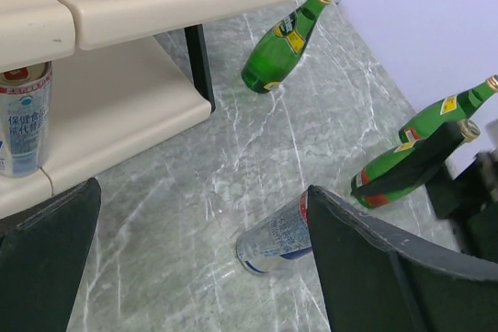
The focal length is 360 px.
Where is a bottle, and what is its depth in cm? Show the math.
Pixel: (277, 51)
Endpoints: (274, 25), (304, 48)
Apparent size = sqrt((304 - 274)**2 + (48 - 25)**2) = 38 px
True size ~ 5.5 cm
Distance = focal length * true size / apparent size = 360 * 5.5 / 38 = 52.1 cm
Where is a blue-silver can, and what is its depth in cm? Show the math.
Pixel: (277, 240)
Endpoints: (267, 218), (295, 259)
Apparent size = sqrt((295 - 267)**2 + (259 - 218)**2) = 50 px
True size ~ 4.9 cm
Distance = focal length * true size / apparent size = 360 * 4.9 / 50 = 35.3 cm
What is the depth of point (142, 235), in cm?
38.4
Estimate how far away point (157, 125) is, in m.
0.435
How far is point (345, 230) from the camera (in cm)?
10.5
